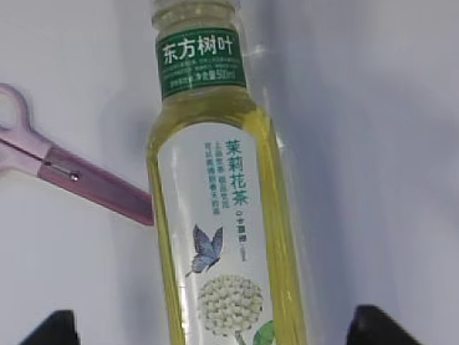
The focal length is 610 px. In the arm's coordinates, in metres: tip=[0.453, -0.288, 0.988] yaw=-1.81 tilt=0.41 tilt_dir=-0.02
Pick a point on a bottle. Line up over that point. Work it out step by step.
Bottle: pixel (219, 207)
Going straight down, the gripper lands at: (233, 249)
Gap right in the picture ≈ -0.006 m
Gap up in the picture ≈ 0.017 m
Picture right, in the arm's axes = (cos(yaw), sin(yaw)) = (cos(-1.81), sin(-1.81)) = (-0.237, -0.972)
Picture up, in the arm's axes = (-sin(yaw), cos(yaw)) = (0.972, -0.237)
Move = gap right × picture right + gap up × picture up = -0.006 × (-0.237, -0.972) + 0.017 × (0.972, -0.237) = (0.018, 0.002) m
Goal = tip + move = (0.453, -0.288) + (0.018, 0.002) = (0.471, -0.286) m
Distance to move = √(0.018² + 0.002²) = 0.018 m
Lined up before the move (within 0.02 m)? 0.018 < 0.02, so yes
